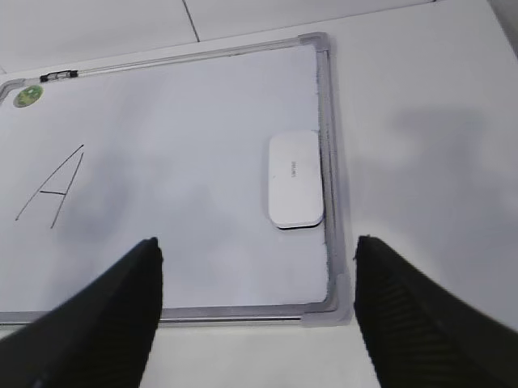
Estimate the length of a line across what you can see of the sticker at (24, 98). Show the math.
Real size: about 5.5 cm
Opposite edges: (14, 105), (41, 87)
Size in the image = sqrt((41 - 14)^2 + (105 - 87)^2) = 32 px
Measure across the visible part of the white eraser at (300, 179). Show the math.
Real size: about 6.0 cm
Opposite edges: (269, 179), (320, 179)
Size in the image = 320 - 269 = 51 px
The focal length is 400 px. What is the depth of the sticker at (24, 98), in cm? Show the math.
Depth = focal length * real size / size in the image = 400 * 5.5 / 32 = 68.8 cm
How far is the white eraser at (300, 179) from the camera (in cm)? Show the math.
Depth = focal length * real size / size in the image = 400 * 6.0 / 51 = 47.1 cm
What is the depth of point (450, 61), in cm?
55.9
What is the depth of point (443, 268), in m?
0.401
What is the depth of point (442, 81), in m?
0.541
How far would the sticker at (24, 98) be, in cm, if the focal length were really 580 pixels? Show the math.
Depth = focal length * real size / size in the image = 580 * 5.5 / 32 = 99.7 cm
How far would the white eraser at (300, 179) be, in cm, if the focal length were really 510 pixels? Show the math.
Depth = focal length * real size / size in the image = 510 * 6.0 / 51 = 60.0 cm
